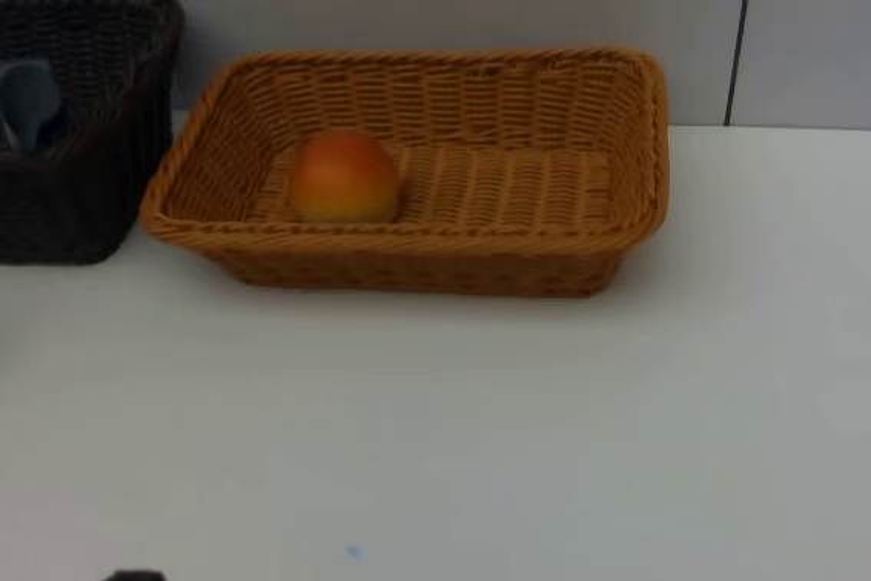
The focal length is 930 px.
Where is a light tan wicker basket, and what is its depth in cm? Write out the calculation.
Position in the image: (415, 266)
Edge pixels: (157, 172), (668, 172)
Span in pixels = 668 − 157 = 511 px
True span ≈ 30.1 cm
Distance = focal length × true span ÷ span in pixels = 930 × 30.1 ÷ 511 = 54.8 cm
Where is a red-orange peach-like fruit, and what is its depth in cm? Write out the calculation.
Position in the image: (347, 177)
Edge pixels: (291, 174), (402, 179)
Span in pixels = √((402 − 291)² + (179 − 174)²) = 111 px
True span ≈ 7.1 cm
Distance = focal length × true span ÷ span in pixels = 930 × 7.1 ÷ 111 = 59.5 cm
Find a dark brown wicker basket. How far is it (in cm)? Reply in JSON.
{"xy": [77, 185], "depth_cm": 54.9}
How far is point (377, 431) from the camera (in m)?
0.50
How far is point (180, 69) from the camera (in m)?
0.71
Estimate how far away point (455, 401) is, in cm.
51.1
